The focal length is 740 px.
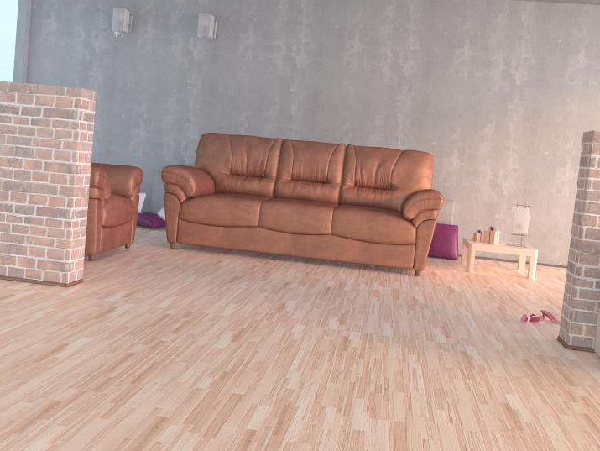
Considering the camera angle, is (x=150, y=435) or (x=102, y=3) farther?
(x=102, y=3)

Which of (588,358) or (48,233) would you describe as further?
(48,233)

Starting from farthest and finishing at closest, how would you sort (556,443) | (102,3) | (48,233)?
(102,3) → (48,233) → (556,443)

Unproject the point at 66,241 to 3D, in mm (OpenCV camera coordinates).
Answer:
(-1238, 85, 3917)

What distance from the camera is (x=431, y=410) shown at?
98.9 inches

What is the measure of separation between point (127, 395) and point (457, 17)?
227 inches

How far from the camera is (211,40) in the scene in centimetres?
735

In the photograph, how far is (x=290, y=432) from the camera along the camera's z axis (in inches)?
85.8

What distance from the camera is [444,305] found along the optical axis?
4.52 metres

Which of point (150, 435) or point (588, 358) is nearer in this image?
point (150, 435)

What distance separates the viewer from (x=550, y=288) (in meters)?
5.68

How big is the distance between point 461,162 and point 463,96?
2.08ft

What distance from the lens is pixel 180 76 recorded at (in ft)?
24.6

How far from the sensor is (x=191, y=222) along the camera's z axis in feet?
19.0

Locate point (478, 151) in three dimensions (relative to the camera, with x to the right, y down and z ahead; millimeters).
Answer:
(1715, -710, 7190)

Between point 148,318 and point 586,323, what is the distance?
2.08 meters

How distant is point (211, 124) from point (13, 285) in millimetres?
3927

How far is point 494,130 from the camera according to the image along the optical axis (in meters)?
7.16

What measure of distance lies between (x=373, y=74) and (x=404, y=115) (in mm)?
503

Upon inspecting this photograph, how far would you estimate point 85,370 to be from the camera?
2.55 metres

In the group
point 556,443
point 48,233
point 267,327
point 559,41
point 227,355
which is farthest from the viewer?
point 559,41

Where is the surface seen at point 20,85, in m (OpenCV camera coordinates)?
(-1.48, -0.74, 3.88)

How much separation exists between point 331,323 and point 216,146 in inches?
124
